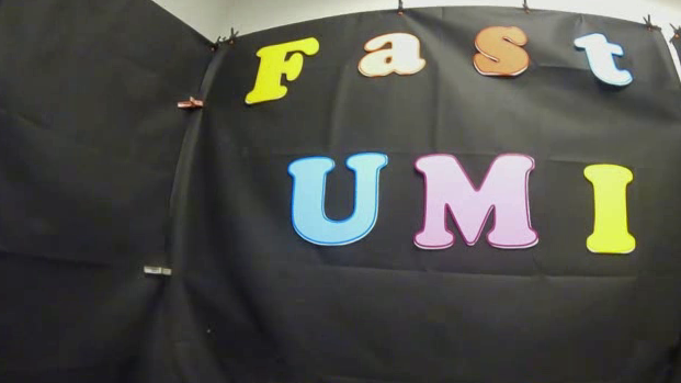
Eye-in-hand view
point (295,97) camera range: 133.2cm.
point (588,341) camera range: 72.6cm.
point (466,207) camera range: 97.3cm.
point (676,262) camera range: 69.7cm.
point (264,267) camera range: 109.0cm.
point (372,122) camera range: 118.1cm.
